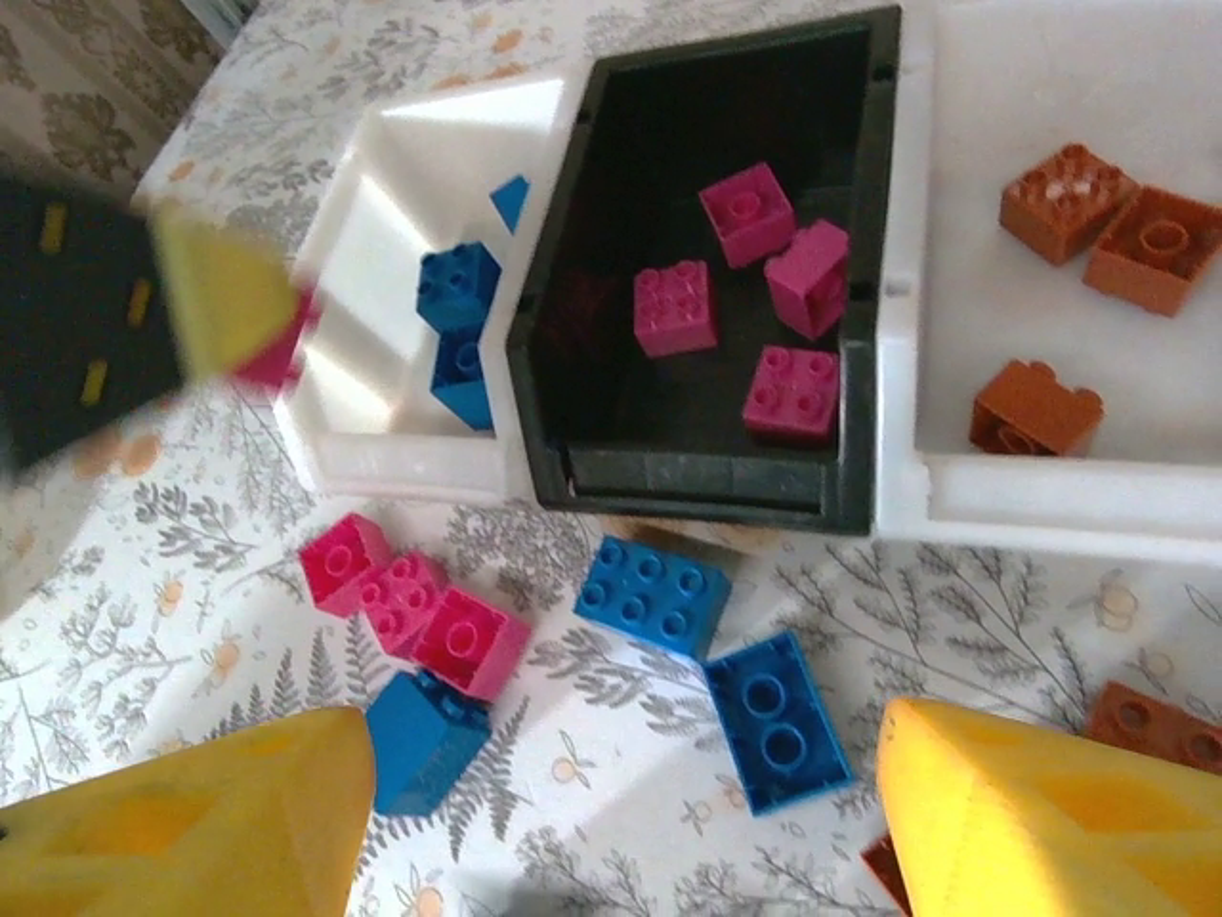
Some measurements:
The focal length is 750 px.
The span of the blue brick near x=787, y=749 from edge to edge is 3 centimetres.
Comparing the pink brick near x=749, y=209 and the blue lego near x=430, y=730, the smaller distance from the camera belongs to the blue lego.
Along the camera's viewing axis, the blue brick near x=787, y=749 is 23 centimetres out.
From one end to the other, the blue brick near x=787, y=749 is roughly 5 centimetres.
